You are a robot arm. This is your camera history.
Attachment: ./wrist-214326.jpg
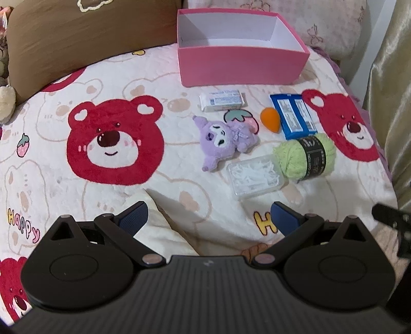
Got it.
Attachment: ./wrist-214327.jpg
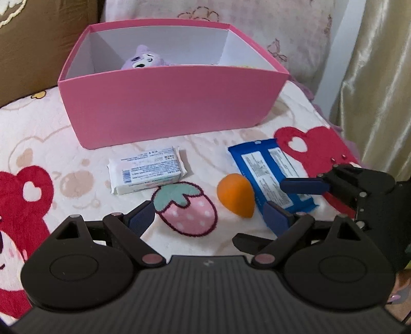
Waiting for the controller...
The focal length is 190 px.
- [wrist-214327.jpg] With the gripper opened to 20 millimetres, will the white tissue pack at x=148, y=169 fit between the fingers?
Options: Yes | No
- No
